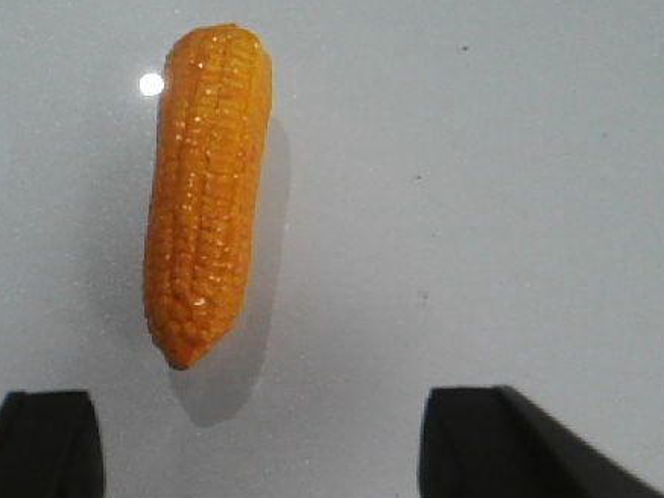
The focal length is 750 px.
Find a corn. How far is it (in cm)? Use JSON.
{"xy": [215, 99], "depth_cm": 27.8}
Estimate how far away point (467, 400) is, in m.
0.105
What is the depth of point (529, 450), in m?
0.093
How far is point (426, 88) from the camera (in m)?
0.326
